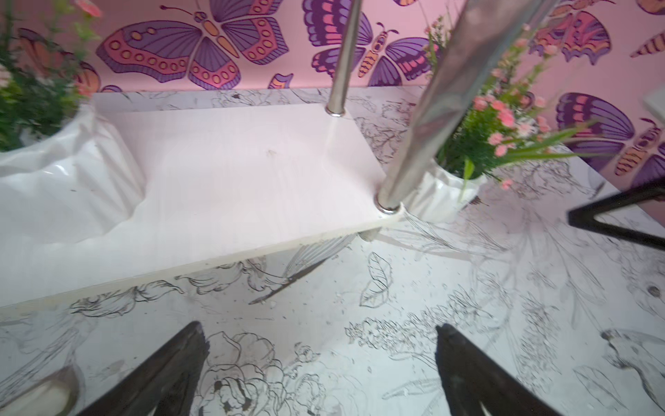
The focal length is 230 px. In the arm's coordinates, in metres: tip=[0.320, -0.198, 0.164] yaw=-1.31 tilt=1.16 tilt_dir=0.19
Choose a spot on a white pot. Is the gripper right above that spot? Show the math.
White pot: pixel (72, 182)
Spot straight below the gripper: (294, 374)
Error right in the image ≈ -0.159 m
Error up in the image ≈ 0.083 m
Image right, in the arm's axes = (cos(yaw), sin(yaw)) = (cos(-1.31), sin(-1.31)) = (0.258, -0.966)
Image up, in the arm's axes = (-sin(yaw), cos(yaw)) = (0.966, 0.258)
Move = error right × image right + error up × image up = -0.159 × (0.258, -0.966) + 0.083 × (0.966, 0.258) = (0.039, 0.175) m
New position = tip + move = (0.320, -0.198) + (0.039, 0.175) = (0.359, -0.023) m
Distance to move = √(0.039² + 0.175²) = 0.179 m
Lined up (within 0.02 m)? 0.179 ≥ 0.02, so no
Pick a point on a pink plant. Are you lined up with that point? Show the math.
Pink plant: pixel (495, 139)
Spot straight below the gripper: (294, 374)
Error right in the image ≈ 0.159 m
Error up in the image ≈ 0.155 m
Image right, in the arm's axes = (cos(yaw), sin(yaw)) = (cos(-1.31), sin(-1.31)) = (0.258, -0.966)
Image up, in the arm's axes = (-sin(yaw), cos(yaw)) = (0.966, 0.258)
Move = error right × image right + error up × image up = 0.159 × (0.258, -0.966) + 0.155 × (0.966, 0.258) = (0.191, -0.114) m
New position = tip + move = (0.320, -0.198) + (0.191, -0.114) = (0.511, -0.312) m
Distance to move = √(0.191² + (-0.114)²) = 0.222 m
Lined up (within 0.02 m)? 0.222 ≥ 0.02, so no
